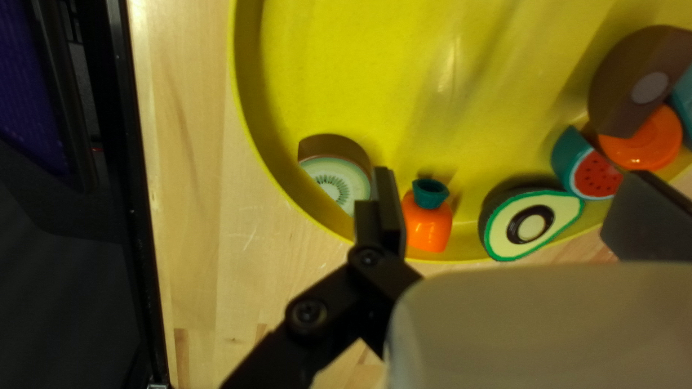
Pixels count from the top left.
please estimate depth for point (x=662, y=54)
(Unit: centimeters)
16 centimeters from the camera.
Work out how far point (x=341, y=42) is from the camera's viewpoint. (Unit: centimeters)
About 18 centimeters.
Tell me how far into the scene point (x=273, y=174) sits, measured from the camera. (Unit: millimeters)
Estimated at 200 millimeters.
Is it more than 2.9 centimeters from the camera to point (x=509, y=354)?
yep
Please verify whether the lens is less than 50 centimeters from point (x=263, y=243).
yep
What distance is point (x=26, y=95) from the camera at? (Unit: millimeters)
Roughly 183 millimeters.
